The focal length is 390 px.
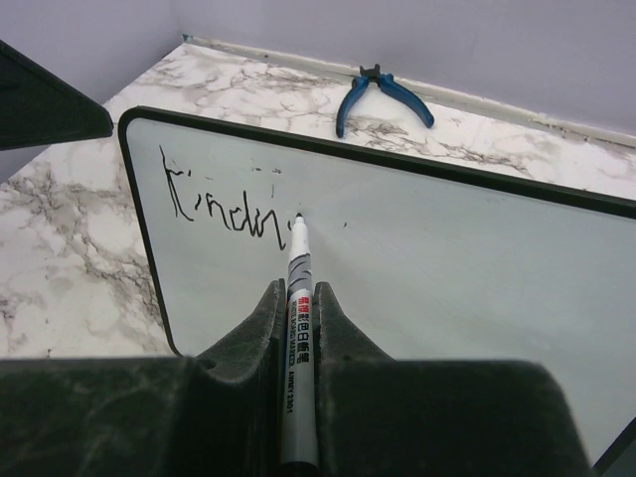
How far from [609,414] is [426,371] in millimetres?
219

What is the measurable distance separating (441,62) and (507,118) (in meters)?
0.115

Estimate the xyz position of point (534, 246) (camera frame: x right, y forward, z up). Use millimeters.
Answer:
(90, 164, -2)

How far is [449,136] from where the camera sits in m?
0.478

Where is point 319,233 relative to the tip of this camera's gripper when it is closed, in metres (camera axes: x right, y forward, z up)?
(0.005, 0.056, 0.024)

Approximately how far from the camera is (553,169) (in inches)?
17.13

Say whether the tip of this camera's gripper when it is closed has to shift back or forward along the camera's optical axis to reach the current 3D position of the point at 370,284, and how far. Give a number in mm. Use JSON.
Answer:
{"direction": "forward", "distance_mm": 60}

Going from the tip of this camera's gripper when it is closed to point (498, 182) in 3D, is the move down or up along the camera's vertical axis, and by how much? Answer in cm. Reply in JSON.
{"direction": "up", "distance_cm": 4.3}

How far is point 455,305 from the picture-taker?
0.194 metres

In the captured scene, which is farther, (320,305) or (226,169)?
(226,169)

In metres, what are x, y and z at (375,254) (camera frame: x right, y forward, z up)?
(0.027, 0.198, -0.007)

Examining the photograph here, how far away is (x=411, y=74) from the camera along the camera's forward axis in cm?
55.2

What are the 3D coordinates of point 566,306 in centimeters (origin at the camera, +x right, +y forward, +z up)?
(10.9, 17.1, -2.9)

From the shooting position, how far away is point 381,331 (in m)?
0.223

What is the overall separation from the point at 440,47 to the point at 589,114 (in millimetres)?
202

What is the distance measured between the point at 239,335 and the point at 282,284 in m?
0.051

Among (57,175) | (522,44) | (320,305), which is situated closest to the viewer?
(320,305)

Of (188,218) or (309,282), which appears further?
(188,218)

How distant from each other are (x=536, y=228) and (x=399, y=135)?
35.1cm

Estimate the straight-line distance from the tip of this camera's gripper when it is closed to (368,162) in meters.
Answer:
0.067

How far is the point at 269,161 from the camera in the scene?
19.6cm

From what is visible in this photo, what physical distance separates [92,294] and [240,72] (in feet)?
1.284

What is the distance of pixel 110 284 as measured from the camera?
0.395 meters

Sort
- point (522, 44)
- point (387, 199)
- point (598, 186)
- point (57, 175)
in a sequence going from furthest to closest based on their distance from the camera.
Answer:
point (57, 175)
point (522, 44)
point (598, 186)
point (387, 199)

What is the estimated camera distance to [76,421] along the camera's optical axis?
0.032 metres

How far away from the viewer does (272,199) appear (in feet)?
0.676

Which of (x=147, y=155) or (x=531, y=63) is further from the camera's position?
(x=531, y=63)
